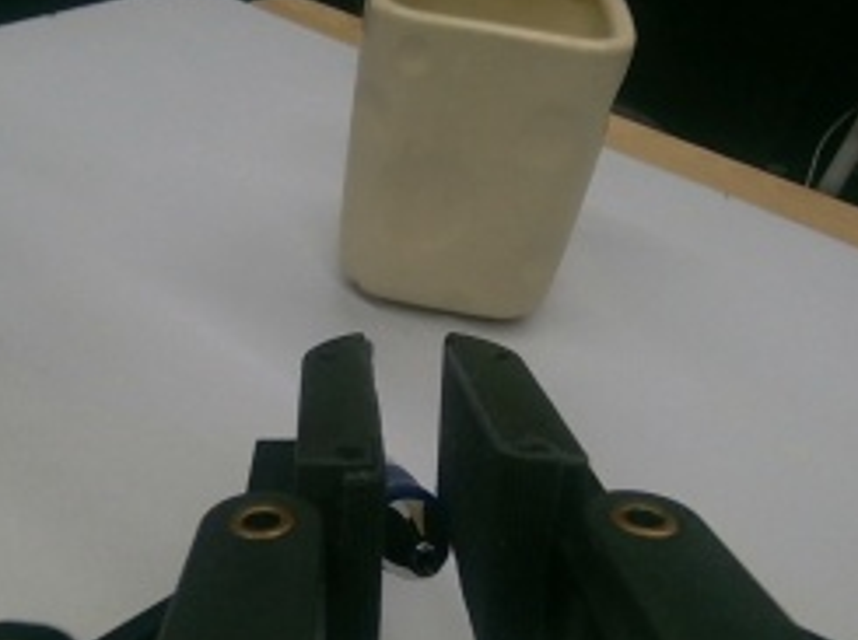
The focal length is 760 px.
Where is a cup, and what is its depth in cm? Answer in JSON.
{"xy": [499, 36], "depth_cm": 21.6}
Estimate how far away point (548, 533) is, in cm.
7.5
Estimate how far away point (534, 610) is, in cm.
7.8
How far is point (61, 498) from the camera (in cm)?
20.9
